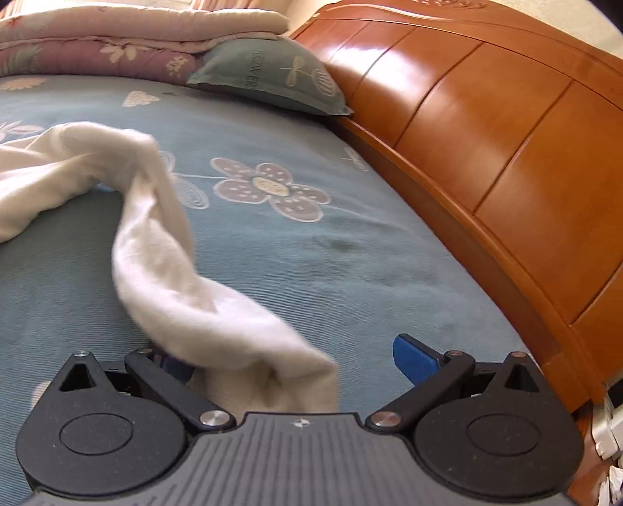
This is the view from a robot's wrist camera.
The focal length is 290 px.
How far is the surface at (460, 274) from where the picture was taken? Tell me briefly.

Roughly 39.8cm from the viewpoint.

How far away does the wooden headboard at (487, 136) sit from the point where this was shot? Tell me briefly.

Around 41.5cm.

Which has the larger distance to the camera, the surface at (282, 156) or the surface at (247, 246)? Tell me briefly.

The surface at (282, 156), by depth.

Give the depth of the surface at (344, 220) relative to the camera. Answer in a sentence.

Its depth is about 35.4cm.

